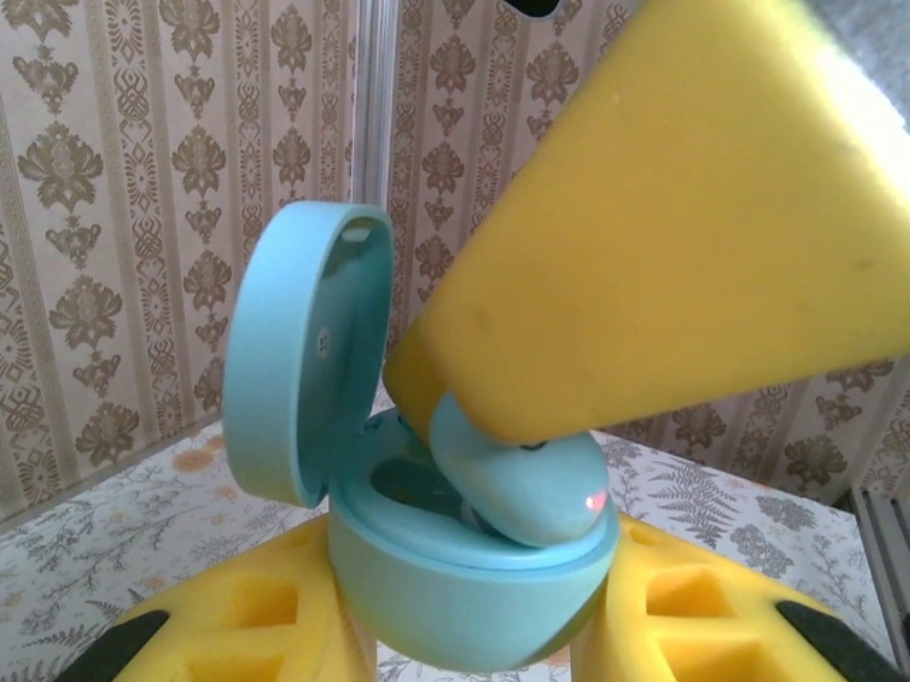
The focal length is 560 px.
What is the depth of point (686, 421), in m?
0.746
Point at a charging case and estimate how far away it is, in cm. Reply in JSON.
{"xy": [469, 583], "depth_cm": 5.6}
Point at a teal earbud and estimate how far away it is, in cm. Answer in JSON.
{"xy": [523, 490], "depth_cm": 5.5}
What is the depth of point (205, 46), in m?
0.565
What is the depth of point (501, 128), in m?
0.741
